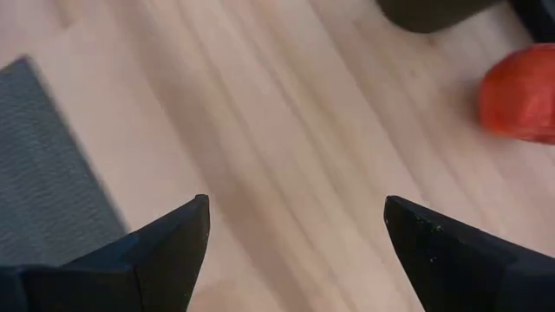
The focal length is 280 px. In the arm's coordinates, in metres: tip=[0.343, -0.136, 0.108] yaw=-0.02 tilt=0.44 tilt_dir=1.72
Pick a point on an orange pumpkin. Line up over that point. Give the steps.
Orange pumpkin: at (517, 90)
Where the gripper would land: (299, 191)
Gap right in the picture ~ 0.137 m
Gap up in the picture ~ 0.067 m
Picture right, in the arm's axes = (cos(yaw), sin(yaw)) = (cos(-0.02), sin(-0.02)) = (1.000, -0.020)
Picture up, in the arm's axes = (-sin(yaw), cos(yaw)) = (0.020, 1.000)
Move = gap right * picture right + gap up * picture up = 0.137 * (1.000, -0.020) + 0.067 * (0.020, 1.000) = (0.138, 0.064) m
Goal = tip + move = (0.343, -0.136) + (0.138, 0.064) = (0.481, -0.072) m
Length of the move = sqrt(0.138**2 + 0.064**2) = 0.152 m
Lined up before moving (within 0.02 m)? 0.152 >= 0.02, so no
